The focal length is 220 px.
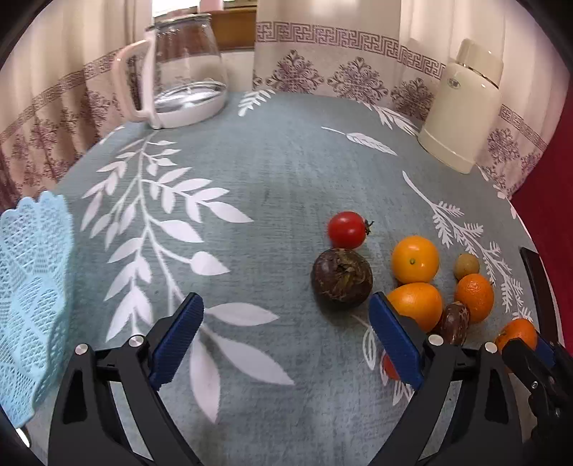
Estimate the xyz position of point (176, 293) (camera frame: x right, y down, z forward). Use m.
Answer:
(-0.073, 0.039, 0.133)

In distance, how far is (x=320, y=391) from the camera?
0.10 metres

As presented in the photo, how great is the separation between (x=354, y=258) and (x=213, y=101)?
0.33m

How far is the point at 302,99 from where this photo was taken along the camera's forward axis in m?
0.37

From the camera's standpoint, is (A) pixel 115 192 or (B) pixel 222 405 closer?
(B) pixel 222 405

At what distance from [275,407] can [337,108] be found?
440mm

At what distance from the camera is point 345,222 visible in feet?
0.51

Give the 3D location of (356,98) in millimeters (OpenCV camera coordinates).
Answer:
(179, -337, 449)

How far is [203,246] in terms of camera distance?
0.16m

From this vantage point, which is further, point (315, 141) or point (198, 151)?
point (315, 141)

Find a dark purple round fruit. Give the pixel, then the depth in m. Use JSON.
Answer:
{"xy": [341, 280], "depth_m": 0.126}

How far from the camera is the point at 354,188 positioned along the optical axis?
21.2 cm

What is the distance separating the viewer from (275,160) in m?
0.23

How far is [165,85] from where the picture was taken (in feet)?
0.85

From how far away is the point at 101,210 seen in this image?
16.9 cm

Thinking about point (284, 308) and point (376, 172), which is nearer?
point (284, 308)

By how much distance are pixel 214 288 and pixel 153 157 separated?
0.20 metres

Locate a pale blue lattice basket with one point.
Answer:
[32,287]

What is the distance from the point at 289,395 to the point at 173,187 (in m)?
0.20
